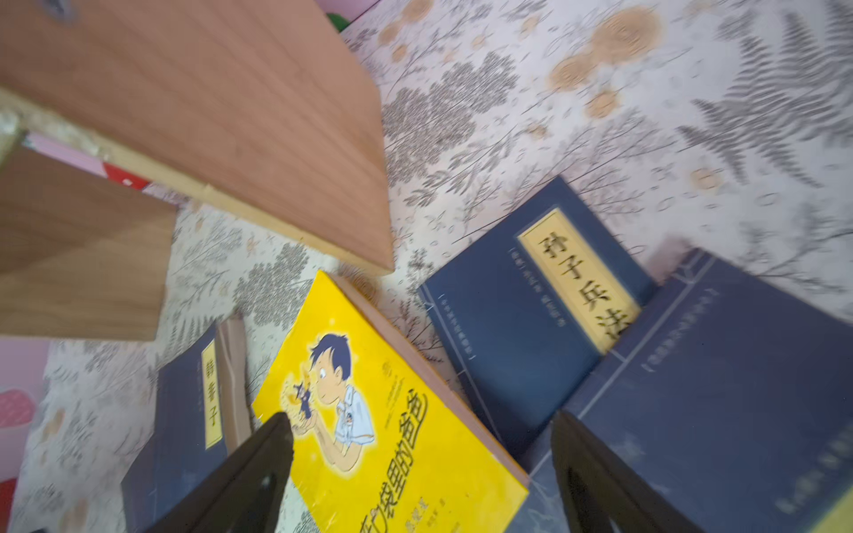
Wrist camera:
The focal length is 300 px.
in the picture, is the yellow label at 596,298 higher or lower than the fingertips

higher

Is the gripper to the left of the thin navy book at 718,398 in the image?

yes

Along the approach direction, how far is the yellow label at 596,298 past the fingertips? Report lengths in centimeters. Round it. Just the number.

9

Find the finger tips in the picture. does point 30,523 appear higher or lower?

lower

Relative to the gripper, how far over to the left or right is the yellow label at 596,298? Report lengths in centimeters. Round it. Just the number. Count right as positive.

11

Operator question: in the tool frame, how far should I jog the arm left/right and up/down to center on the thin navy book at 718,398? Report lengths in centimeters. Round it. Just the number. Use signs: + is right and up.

14, -3

